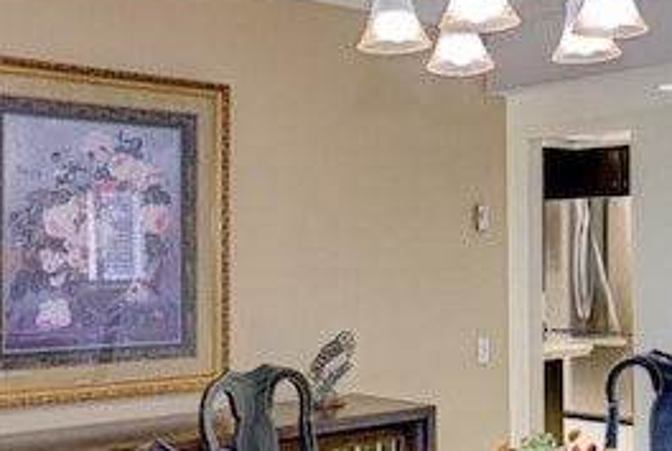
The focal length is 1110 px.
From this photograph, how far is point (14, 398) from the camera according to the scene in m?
3.65

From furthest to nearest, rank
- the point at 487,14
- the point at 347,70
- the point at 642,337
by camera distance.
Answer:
the point at 642,337 → the point at 347,70 → the point at 487,14

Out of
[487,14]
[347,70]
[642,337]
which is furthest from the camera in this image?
[642,337]

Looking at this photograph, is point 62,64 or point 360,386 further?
point 360,386

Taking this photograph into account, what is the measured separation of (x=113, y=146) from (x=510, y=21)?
77.0 inches

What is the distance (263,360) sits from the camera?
4174 mm

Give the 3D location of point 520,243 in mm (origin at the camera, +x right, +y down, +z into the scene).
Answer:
(1073, 103, 6375)

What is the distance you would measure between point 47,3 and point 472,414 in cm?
236

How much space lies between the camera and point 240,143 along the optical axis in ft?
13.6

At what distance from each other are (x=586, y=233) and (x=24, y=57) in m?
4.81

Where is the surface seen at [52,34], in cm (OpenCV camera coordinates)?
(-89, -61, 377)

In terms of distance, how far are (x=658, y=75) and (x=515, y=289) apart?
7.35ft

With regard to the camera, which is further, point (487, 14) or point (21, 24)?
point (21, 24)

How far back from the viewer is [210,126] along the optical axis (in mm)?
4057

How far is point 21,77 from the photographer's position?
3685mm

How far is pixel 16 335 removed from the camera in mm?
3656

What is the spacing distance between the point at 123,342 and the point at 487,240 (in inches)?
67.7

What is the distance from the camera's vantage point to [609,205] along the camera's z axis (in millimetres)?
7524

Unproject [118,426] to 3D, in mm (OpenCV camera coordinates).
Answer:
(-694, 657, 3751)

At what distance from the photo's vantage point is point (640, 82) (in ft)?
15.0

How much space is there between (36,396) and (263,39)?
1498mm

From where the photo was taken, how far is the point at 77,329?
3771 mm

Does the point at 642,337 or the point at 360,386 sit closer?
the point at 360,386
